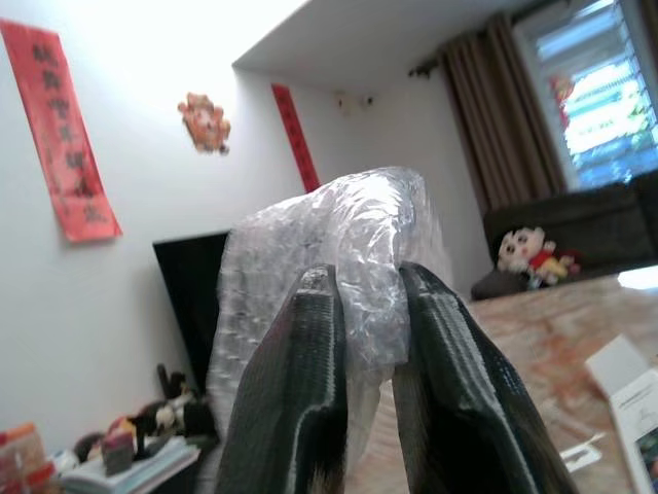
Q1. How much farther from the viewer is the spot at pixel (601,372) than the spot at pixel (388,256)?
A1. About 0.419 meters.

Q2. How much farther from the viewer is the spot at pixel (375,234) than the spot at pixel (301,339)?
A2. About 0.030 meters.

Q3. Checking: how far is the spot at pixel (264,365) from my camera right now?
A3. About 0.065 meters.

